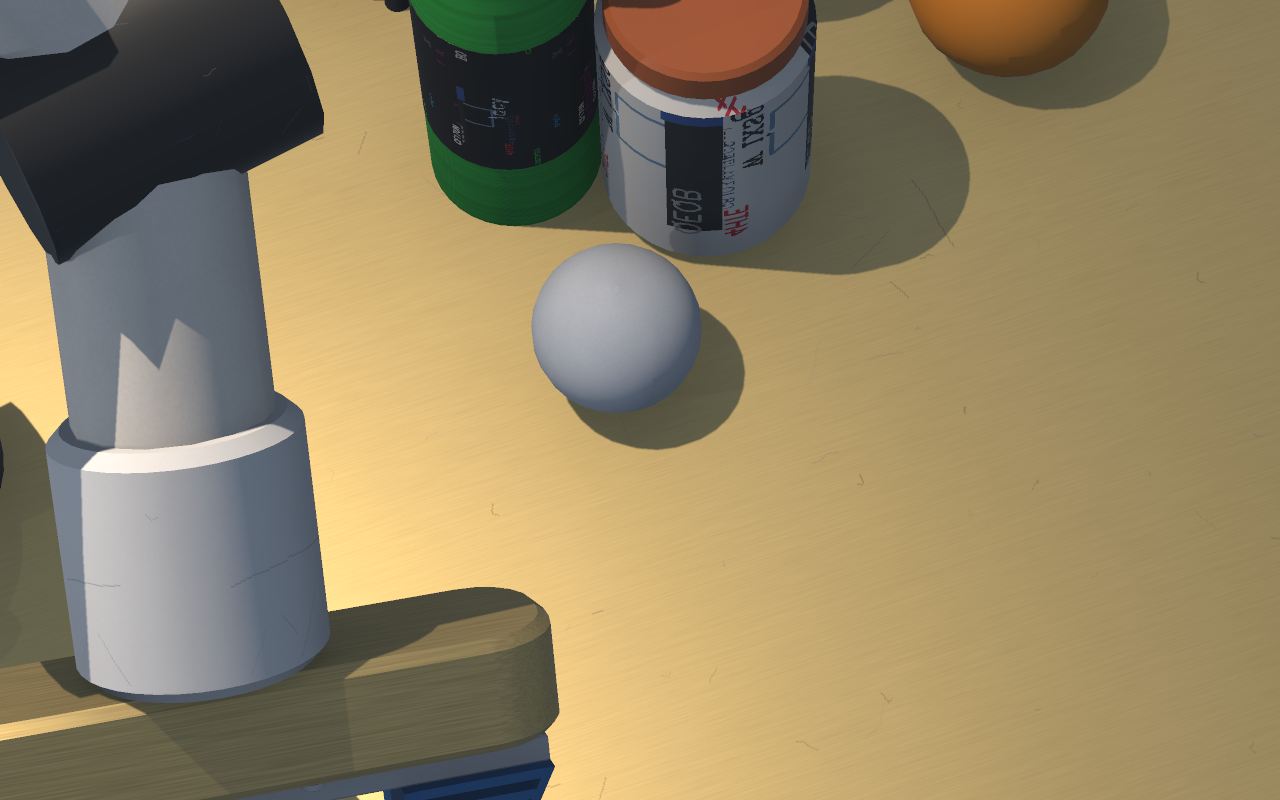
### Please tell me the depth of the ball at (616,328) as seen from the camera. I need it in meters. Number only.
1.21

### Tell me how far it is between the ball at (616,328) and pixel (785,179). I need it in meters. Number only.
0.09

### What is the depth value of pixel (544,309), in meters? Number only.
1.22

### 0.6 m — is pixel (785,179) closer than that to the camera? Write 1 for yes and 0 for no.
0

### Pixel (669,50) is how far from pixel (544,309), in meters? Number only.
0.10

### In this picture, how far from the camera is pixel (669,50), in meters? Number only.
1.17

